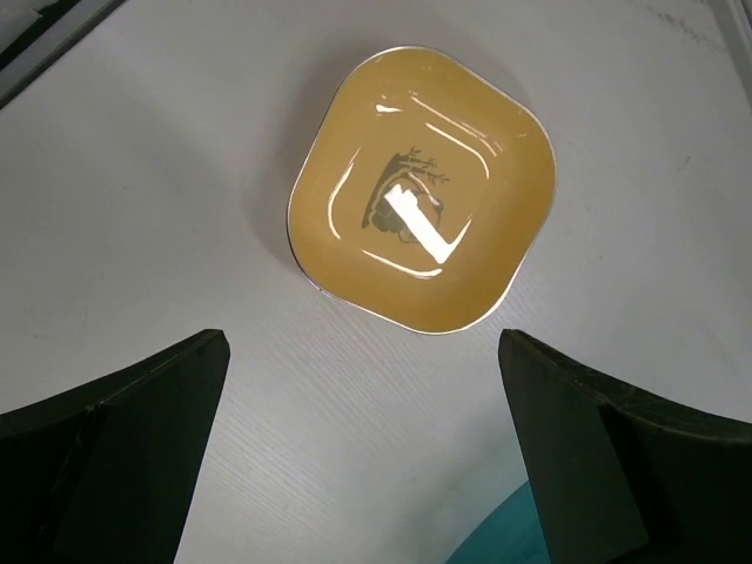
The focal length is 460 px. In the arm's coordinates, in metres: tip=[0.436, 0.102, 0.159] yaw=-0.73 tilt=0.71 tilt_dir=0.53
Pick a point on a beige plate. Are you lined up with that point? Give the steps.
Beige plate: at (421, 199)
Spot straight below the gripper: (310, 267)
Gap right in the picture ≈ 0.070 m
Gap up in the picture ≈ 0.041 m
Picture right, in the arm's axes = (cos(yaw), sin(yaw)) = (cos(-0.73), sin(-0.73)) = (0.745, -0.667)
Picture up, in the arm's axes = (-sin(yaw), cos(yaw)) = (0.667, 0.745)
Move = gap right · picture right + gap up · picture up = 0.070 · (0.745, -0.667) + 0.041 · (0.667, 0.745) = (0.079, -0.016) m
Target = tip + move = (0.436, 0.102) + (0.079, -0.016) = (0.515, 0.086) m
Distance to move = √(0.079² + (-0.016)²) = 0.081 m
Lined up (within 0.02 m)? 0.081 ≥ 0.02, so no
